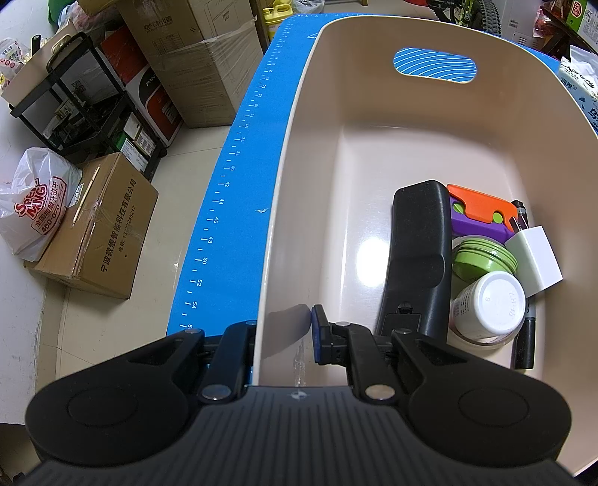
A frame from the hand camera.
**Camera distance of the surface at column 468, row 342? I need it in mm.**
approximately 152 millimetres

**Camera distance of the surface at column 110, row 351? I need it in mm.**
approximately 675 millimetres

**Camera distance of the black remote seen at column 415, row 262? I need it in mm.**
approximately 175 millimetres

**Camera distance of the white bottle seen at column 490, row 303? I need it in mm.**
approximately 126 millimetres

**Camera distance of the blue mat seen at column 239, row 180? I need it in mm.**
approximately 258 millimetres

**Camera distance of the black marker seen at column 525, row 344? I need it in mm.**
approximately 148 millimetres

